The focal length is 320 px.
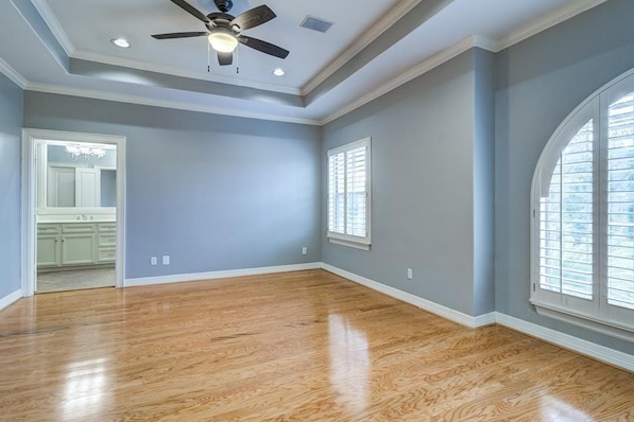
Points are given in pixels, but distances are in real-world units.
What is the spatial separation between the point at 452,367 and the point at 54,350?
322cm

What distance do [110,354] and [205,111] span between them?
148 inches

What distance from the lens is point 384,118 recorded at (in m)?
4.33

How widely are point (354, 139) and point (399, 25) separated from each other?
2071 mm

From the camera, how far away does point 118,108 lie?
4645 millimetres

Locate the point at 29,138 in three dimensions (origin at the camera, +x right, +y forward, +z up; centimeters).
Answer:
(-382, 421, 97)

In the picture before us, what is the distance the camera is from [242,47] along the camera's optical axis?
12.3ft

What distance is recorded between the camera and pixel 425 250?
146 inches

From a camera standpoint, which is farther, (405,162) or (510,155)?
(405,162)

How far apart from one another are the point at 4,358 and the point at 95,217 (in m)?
4.31

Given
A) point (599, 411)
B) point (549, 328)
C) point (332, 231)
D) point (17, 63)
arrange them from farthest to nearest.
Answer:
point (332, 231)
point (17, 63)
point (549, 328)
point (599, 411)

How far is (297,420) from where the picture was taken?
5.92 ft

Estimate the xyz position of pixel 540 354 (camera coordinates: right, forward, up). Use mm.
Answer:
(1798, 2565, -1159)

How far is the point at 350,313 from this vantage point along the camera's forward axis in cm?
359

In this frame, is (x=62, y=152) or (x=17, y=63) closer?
(x=17, y=63)

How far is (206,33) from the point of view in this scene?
9.43ft

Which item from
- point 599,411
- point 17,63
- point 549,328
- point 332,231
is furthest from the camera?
point 332,231

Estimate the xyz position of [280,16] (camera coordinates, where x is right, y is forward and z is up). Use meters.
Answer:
(-0.36, 3.17, 1.96)

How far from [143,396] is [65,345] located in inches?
51.9

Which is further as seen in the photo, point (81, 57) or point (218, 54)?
point (81, 57)

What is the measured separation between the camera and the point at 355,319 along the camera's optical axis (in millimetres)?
3391

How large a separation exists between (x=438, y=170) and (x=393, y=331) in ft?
5.86

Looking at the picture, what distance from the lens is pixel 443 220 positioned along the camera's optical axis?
3456 mm
